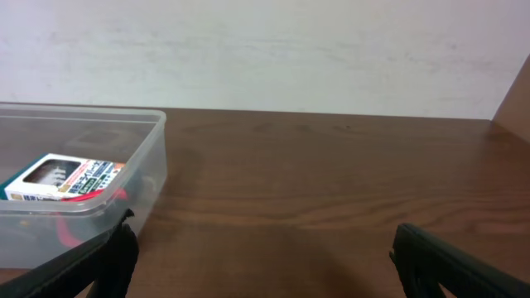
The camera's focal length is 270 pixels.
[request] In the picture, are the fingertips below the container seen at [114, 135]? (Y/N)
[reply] Y.
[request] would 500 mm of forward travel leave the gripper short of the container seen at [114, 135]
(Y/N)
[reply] N
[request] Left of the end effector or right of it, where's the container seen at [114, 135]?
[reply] It's left for the container seen at [114, 135].
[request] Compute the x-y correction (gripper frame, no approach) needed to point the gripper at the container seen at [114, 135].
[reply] It's 207 mm to the left and 67 mm down.
